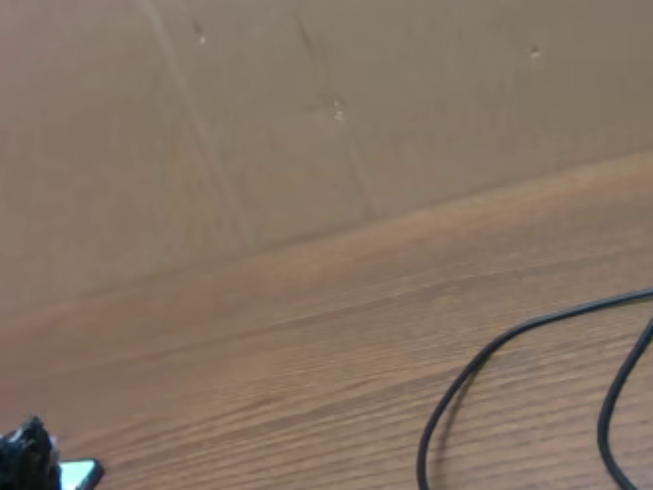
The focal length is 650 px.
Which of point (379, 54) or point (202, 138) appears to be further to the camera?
point (202, 138)

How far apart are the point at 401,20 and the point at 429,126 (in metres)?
0.10

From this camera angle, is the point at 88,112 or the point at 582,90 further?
the point at 88,112

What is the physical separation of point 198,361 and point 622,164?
1.342ft

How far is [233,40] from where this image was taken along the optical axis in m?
0.62

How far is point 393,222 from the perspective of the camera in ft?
2.11

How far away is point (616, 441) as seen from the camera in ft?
1.02

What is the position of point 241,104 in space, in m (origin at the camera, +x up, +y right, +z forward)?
(0.139, -0.082, 0.646)

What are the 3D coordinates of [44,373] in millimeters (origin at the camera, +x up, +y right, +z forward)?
(-122, -266, 649)

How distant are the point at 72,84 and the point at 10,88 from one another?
72 millimetres

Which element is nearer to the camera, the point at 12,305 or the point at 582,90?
the point at 582,90

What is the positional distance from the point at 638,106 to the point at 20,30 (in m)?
0.60

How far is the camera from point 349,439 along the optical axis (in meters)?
0.39

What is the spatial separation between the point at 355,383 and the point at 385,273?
0.14 metres

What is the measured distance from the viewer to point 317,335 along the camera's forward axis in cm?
51.1

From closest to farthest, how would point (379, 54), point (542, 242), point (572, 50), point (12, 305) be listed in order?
point (542, 242) → point (572, 50) → point (379, 54) → point (12, 305)

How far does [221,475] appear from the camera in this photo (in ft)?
1.36

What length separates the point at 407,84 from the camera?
23.43 inches

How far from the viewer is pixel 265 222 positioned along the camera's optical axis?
0.70 meters

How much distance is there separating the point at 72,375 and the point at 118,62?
11.95 inches

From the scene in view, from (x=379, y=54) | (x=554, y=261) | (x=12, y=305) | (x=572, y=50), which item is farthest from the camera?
(x=12, y=305)

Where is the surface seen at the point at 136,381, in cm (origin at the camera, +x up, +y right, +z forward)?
(-11.4, -15.7, 56.3)

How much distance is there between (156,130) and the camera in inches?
26.84
